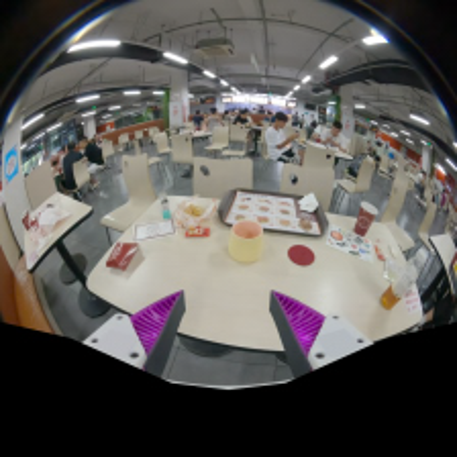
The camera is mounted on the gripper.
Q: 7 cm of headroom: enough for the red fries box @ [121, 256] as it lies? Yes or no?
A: yes
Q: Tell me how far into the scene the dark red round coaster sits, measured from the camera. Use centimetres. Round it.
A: approx. 52 cm
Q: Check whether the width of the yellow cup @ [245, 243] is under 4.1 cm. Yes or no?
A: no
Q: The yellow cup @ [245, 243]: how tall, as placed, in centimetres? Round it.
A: approx. 9 cm
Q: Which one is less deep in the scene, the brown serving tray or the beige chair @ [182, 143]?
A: the brown serving tray
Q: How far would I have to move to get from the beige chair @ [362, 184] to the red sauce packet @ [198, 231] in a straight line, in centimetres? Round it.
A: approx. 209 cm
